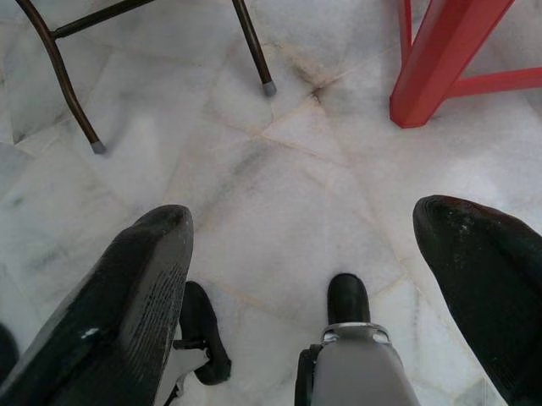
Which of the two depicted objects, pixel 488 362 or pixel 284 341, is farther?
pixel 284 341

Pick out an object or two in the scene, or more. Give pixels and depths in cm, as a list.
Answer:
- floor [279, 170]: 67.6 cm

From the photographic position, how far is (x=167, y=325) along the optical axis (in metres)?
0.076

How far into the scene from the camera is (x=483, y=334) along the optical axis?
2.95 inches

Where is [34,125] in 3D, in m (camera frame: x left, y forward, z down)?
(0.572, 0.829, -0.190)

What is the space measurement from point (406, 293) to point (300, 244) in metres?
0.201

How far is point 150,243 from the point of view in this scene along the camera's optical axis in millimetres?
72

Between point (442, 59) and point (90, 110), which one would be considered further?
point (90, 110)

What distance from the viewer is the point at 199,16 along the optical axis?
0.784m

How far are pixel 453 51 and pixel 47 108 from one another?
86.6 centimetres

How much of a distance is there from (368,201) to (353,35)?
1.113 feet

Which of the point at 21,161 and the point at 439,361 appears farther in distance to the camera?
the point at 21,161

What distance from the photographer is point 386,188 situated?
0.627m

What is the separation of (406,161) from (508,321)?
1.983ft

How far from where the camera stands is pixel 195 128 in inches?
28.83

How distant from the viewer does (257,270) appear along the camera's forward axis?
2.141 feet

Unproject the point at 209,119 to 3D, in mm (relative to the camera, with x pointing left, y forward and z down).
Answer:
(130, 728, -178)

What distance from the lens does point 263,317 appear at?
63.6 centimetres
